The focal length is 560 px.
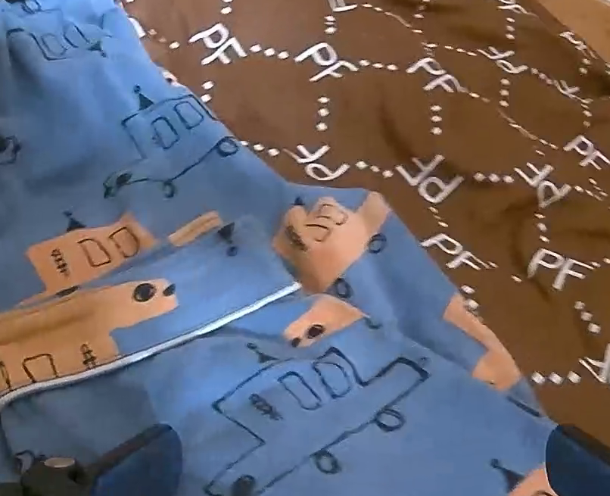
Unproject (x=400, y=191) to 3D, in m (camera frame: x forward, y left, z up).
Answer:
(0.324, -0.055, 0.033)

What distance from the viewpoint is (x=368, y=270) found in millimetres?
253

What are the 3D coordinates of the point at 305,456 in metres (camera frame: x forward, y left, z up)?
(0.166, 0.001, -0.064)

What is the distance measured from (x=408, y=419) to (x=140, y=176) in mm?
158

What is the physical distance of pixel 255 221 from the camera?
244 millimetres

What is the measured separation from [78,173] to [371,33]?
0.221m

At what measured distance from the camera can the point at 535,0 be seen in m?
0.450

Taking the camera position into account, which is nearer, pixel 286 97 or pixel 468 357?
pixel 468 357

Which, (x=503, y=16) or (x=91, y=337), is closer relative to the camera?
(x=91, y=337)

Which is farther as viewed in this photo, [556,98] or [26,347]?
[556,98]

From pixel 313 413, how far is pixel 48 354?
0.092m

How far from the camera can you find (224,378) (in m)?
0.185

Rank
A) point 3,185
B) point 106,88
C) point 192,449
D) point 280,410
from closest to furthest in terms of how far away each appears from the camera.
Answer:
point 192,449
point 280,410
point 3,185
point 106,88

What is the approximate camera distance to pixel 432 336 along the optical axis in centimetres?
22.6

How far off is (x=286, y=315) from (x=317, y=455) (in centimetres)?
6.2

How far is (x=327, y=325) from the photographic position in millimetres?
216

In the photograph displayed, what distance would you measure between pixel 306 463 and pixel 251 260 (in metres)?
0.090

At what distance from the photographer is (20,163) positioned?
0.746 ft

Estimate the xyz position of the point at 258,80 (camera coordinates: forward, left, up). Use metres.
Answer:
(0.334, 0.030, 0.102)

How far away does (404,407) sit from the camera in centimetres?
19.4

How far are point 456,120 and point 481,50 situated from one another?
116 mm

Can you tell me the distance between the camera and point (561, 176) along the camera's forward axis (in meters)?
0.330

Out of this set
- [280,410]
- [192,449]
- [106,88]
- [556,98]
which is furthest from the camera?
[556,98]
